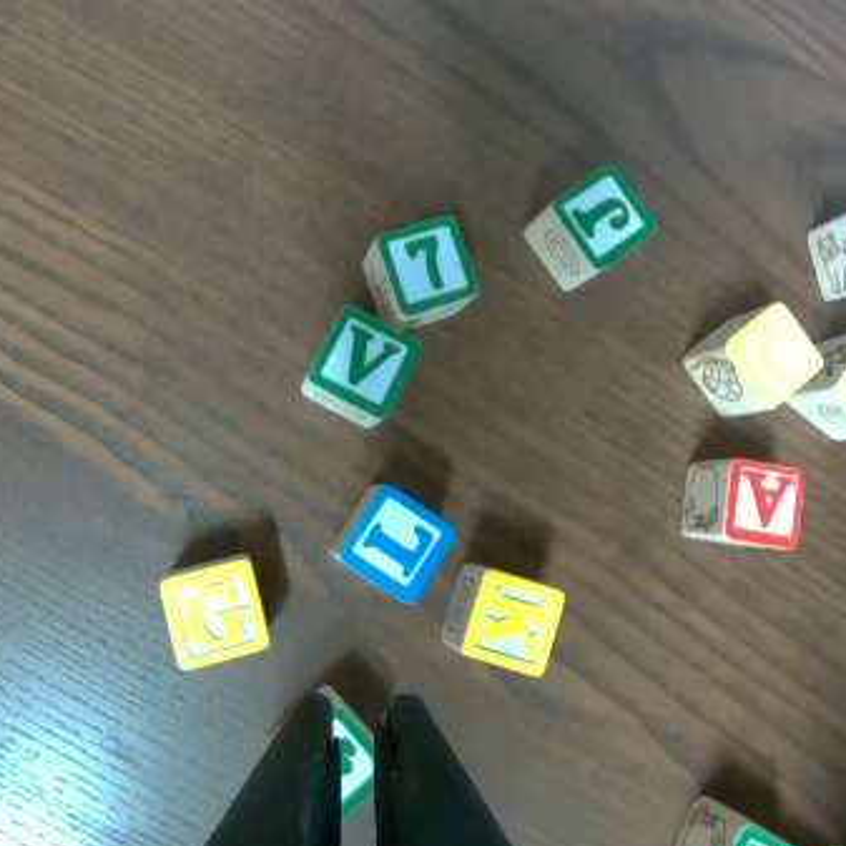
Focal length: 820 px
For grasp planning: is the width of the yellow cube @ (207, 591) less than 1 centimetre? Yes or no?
no

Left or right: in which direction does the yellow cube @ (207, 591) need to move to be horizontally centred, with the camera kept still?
right

